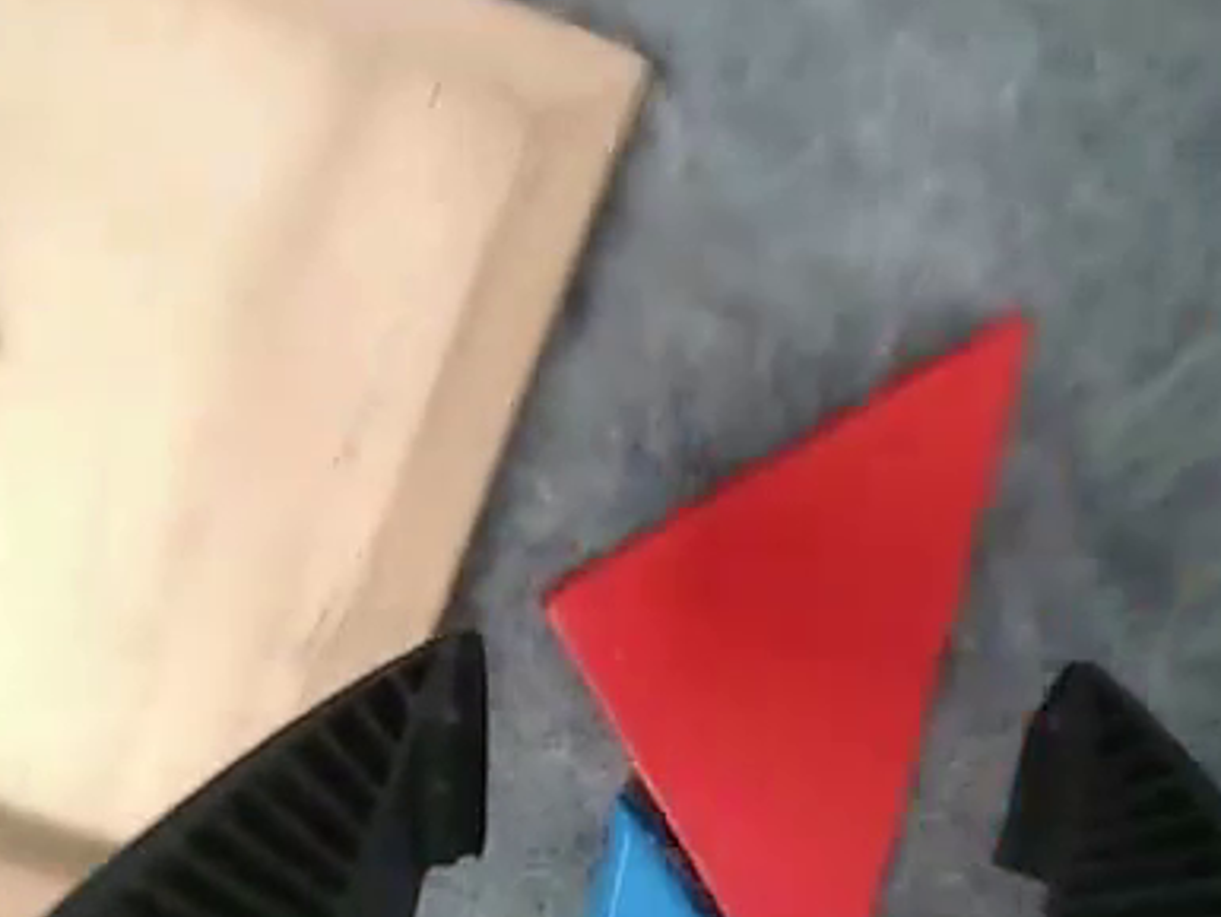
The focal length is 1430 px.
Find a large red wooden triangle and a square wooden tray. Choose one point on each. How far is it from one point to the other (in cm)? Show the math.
Large red wooden triangle: pixel (759, 645), depth ≈ 17.2 cm
Square wooden tray: pixel (258, 179), depth ≈ 17.0 cm
Offset in the image plane ≈ 8.2 cm
Depth offset = 17.2 − 17.0 = 0.2 cm
Total distance = √(offset in the image plane² + depth offset²) = √(8.2² + 0.2²) = 8.2 cm
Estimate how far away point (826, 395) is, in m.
0.180
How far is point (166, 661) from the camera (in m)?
0.170
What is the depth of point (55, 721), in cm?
16.9
